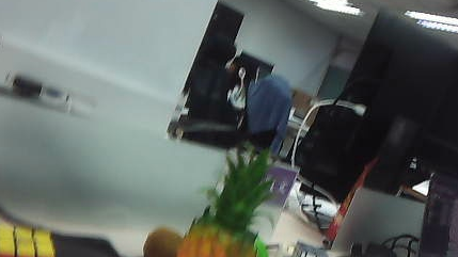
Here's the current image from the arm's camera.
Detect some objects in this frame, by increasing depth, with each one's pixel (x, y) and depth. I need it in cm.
- blue jacket: [268, 99]; 364.0 cm
- computer monitor: [256, 68]; 515.4 cm

